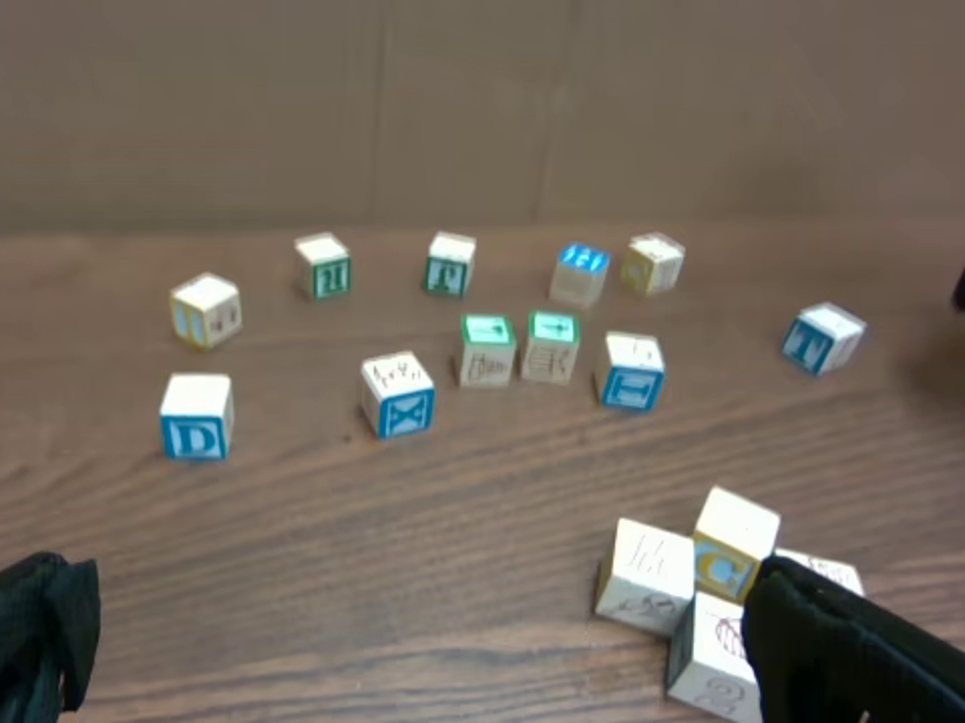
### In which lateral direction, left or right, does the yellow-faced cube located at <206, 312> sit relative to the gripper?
left

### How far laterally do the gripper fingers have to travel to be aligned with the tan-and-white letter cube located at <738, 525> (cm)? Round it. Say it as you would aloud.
right by fourteen centimetres

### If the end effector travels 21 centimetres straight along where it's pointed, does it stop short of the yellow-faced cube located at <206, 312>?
yep

